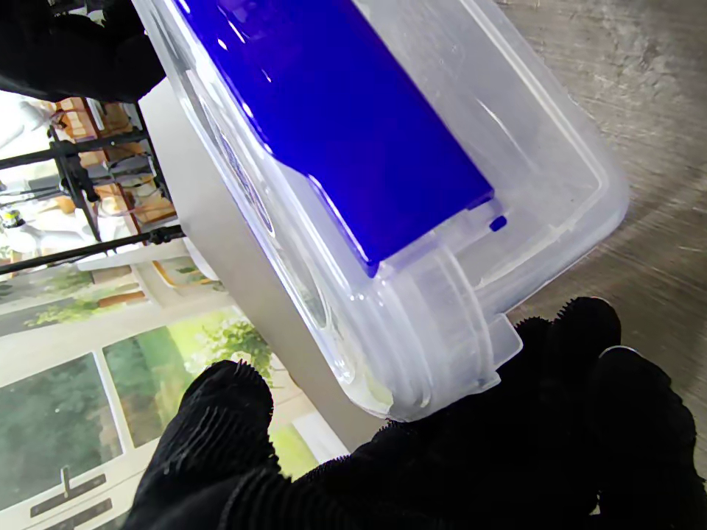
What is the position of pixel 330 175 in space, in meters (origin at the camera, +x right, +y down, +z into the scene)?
(-0.004, -0.018, 0.084)

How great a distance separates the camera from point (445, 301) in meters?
0.08

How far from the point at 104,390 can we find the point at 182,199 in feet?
1.14

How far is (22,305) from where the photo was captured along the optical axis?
75.9 centimetres

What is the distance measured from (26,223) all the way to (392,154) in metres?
2.12

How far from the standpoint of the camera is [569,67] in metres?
0.11

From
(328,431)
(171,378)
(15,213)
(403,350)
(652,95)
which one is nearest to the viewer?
(403,350)

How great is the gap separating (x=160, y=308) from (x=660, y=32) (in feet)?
2.59

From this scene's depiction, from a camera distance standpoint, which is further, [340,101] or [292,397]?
[292,397]

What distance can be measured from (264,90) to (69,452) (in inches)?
22.15

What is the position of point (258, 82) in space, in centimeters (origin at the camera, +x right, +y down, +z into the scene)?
(-2.0, -3.9, 9.0)

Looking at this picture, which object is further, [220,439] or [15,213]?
[15,213]

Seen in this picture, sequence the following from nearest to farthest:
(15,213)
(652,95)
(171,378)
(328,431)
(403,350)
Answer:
(403,350)
(652,95)
(328,431)
(171,378)
(15,213)

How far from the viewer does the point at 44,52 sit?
0.596ft

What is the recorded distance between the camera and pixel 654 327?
0.12 meters

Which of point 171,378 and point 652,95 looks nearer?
point 652,95

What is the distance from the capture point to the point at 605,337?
10.5 centimetres

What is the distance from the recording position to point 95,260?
35.68 inches

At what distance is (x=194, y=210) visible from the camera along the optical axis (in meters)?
0.69

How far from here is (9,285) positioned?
0.82 metres

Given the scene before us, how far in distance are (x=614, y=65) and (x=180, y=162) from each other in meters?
0.64

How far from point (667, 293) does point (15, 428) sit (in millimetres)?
670

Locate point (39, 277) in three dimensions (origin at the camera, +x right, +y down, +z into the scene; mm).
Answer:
(-619, 27, 844)
